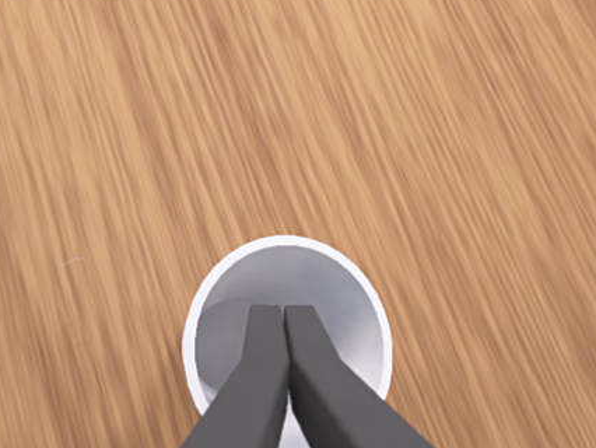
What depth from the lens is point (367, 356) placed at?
14.8 cm

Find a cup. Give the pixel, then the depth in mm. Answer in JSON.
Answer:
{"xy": [283, 284], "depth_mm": 174}

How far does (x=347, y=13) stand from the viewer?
29.2cm

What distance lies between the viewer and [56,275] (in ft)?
0.575

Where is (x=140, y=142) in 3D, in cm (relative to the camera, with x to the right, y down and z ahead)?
(-8.3, -4.3, 20.8)

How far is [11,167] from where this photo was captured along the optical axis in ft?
0.588

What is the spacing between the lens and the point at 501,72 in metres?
0.339

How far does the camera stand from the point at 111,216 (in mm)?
192

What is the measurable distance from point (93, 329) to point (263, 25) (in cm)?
20.4

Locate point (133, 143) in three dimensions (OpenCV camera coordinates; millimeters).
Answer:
(-86, -42, 206)

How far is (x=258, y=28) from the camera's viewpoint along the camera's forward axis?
25.8cm

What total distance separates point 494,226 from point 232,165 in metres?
0.180

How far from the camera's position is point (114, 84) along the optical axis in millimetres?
210

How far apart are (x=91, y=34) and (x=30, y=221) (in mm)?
108
